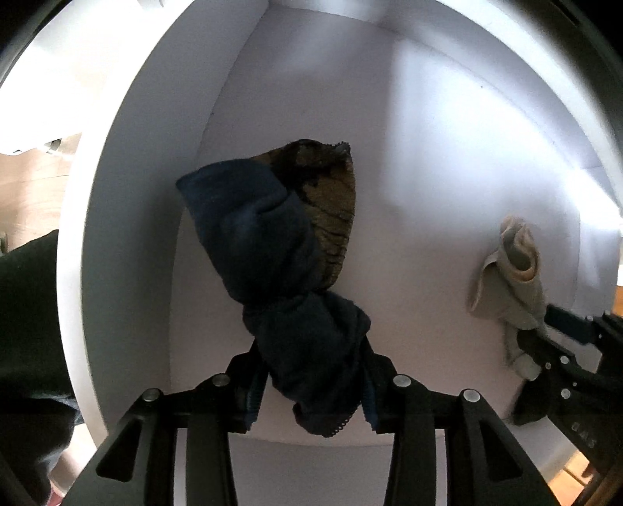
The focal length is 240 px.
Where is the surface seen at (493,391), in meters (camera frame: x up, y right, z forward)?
(-0.117, 0.179, 0.156)

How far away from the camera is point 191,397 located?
6.8 cm

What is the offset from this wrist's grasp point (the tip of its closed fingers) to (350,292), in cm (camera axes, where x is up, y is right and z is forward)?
(2.2, 2.4, 0.4)

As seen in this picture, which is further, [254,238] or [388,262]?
[388,262]

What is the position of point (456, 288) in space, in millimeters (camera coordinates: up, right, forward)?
(-12, 101, 141)

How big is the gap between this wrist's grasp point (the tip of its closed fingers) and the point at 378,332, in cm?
4.4

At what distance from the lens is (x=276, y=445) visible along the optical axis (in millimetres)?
141

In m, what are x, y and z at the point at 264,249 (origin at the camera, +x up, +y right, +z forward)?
(0.008, -0.016, 0.090)

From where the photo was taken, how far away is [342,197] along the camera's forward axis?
111 millimetres

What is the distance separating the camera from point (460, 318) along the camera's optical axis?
0.143 metres

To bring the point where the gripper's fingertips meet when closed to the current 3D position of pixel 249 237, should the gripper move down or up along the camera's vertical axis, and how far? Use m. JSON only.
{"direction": "up", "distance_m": 0.047}

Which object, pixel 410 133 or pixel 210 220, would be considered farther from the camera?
pixel 410 133

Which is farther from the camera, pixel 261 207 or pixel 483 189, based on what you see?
pixel 483 189

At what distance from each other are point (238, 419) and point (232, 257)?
0.057 meters

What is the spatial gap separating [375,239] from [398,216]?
0.021 metres

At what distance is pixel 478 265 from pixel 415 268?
58 millimetres

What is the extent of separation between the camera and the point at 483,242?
0.140 m

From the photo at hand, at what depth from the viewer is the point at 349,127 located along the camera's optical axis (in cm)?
12.5

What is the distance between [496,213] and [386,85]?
0.125m

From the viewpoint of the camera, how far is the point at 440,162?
0.131m

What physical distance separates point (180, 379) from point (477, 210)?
239 millimetres

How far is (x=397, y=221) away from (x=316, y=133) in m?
0.071

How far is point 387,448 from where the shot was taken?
148 mm

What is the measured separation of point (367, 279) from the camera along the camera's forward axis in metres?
0.134

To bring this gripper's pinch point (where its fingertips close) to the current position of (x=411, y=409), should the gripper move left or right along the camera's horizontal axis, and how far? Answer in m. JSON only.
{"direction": "right", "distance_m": 0.031}
